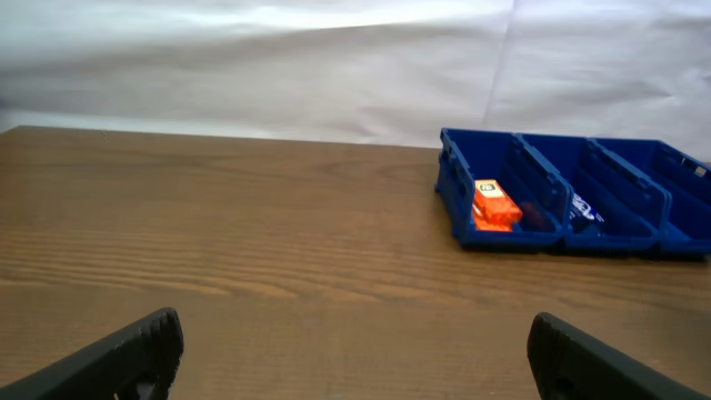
Prompt: How much do the fingers need to go left or right to get in line with the orange candy in cm?
Response: That's 14.1 cm right.

Prompt: Is the orange candy beyond where the jaws end up after a 10 cm advance along their pointing direction?
Response: yes

